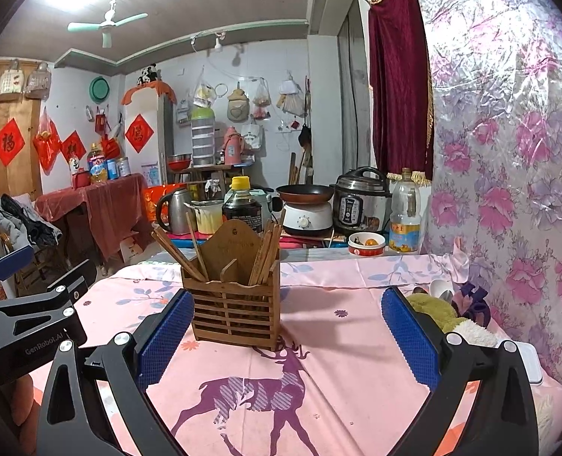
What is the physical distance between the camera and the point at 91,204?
1.259m

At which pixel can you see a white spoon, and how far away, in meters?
[442, 287], 0.409 meters

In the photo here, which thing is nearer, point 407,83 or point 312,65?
point 407,83

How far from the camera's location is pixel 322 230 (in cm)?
94.1

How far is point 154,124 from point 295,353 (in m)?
2.550

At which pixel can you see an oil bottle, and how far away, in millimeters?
[404,217], 663 millimeters

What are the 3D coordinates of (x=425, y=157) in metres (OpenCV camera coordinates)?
(0.441, -0.215, 0.585)

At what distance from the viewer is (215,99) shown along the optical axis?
2.224 metres

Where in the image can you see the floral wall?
(513, 172)

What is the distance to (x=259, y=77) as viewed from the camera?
6.967 feet

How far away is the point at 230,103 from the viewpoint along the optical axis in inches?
86.57

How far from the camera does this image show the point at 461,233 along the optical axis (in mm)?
497

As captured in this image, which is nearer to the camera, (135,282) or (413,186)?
(135,282)

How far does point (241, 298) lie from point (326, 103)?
221.9 cm

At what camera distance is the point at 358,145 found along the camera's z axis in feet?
7.033

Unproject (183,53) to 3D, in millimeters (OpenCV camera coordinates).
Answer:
(-1178, -2060, 1972)

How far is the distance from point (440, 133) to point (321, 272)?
530mm

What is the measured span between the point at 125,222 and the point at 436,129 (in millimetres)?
2200

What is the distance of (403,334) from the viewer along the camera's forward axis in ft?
0.274

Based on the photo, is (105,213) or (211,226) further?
(105,213)

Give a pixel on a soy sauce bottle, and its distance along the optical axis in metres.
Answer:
(241, 206), 0.397 metres
